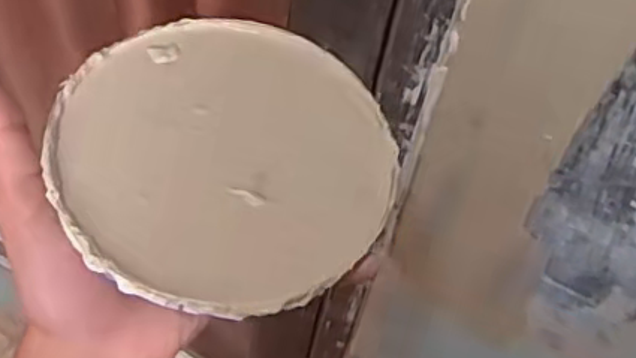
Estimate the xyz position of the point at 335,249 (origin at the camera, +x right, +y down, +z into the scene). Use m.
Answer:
(0.007, 0.029, 0.344)

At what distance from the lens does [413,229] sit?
640mm

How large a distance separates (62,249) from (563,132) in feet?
0.985

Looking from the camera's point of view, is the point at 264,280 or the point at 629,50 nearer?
the point at 264,280

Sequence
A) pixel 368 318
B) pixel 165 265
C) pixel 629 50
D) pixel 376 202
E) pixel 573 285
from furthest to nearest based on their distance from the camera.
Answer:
1. pixel 368 318
2. pixel 573 285
3. pixel 629 50
4. pixel 376 202
5. pixel 165 265

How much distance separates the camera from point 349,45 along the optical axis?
55.8 cm

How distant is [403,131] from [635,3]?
185mm

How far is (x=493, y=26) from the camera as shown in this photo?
475 mm

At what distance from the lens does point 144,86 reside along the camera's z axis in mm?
379

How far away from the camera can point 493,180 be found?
55.7 cm

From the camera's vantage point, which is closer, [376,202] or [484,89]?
[376,202]

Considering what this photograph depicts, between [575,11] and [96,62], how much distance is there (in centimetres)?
24.1

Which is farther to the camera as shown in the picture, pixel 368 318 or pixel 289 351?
pixel 289 351

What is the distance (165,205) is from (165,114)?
4.9cm

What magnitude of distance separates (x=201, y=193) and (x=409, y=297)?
39.1cm

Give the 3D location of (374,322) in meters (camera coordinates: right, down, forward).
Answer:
(0.052, 0.132, 0.773)

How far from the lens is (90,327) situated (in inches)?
13.09

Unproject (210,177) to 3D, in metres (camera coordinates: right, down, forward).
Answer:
(-0.046, -0.001, 0.354)

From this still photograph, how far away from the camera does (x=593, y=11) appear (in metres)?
0.436

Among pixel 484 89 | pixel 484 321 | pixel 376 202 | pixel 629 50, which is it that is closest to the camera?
pixel 376 202

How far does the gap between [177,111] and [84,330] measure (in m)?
0.105

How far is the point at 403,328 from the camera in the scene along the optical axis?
2.437 feet

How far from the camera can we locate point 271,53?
1.295ft
